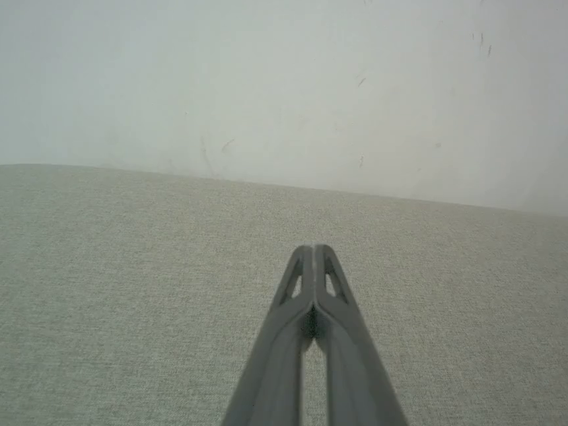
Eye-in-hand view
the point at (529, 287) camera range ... 273mm.
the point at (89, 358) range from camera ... 203mm.
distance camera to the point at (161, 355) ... 204mm.
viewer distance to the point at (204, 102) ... 515mm.
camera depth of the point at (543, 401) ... 185mm.
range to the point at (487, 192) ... 575mm.
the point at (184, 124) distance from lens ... 535mm.
